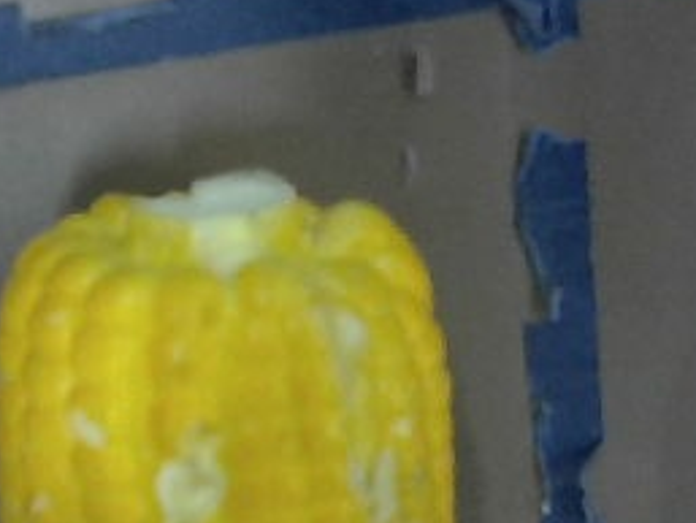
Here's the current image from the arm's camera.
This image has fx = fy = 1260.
more distant: the spot at pixel (52, 1) or the spot at pixel (161, 280): The spot at pixel (52, 1)
camera range to the spot at pixel (245, 372): 11.7cm
camera-to-spot at pixel (123, 245) distance: 12.8cm
the spot at pixel (402, 253) distance to camera: 13.5cm
